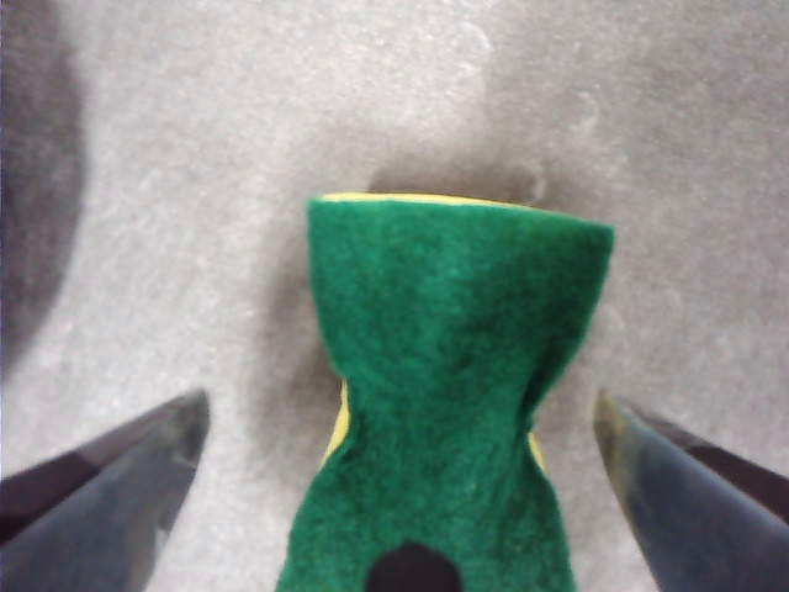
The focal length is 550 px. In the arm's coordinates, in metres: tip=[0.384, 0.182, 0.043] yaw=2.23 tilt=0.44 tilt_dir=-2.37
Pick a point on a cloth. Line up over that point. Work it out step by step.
Cloth: pixel (450, 369)
Where the gripper would land: (408, 427)
Offset right in the image ≈ 0.008 m
Offset up in the image ≈ 0.014 m
Image right, in the arm's axes = (cos(yaw), sin(yaw)) = (cos(2.23), sin(2.23)) = (-0.612, 0.790)
Image up, in the arm's axes = (-sin(yaw), cos(yaw)) = (-0.790, -0.612)
Move = offset right × image right + offset up × image up = 0.008 × (-0.612, 0.790) + 0.014 × (-0.790, -0.612) = (-0.016, -0.002) m
New position = tip + move = (0.384, 0.182) + (-0.016, -0.002) = (0.368, 0.180) m
Length of the move = √((-0.016)² + (-0.002)²) = 0.016 m
Lined up before the move (within 0.02 m)? 0.016 < 0.02, so yes
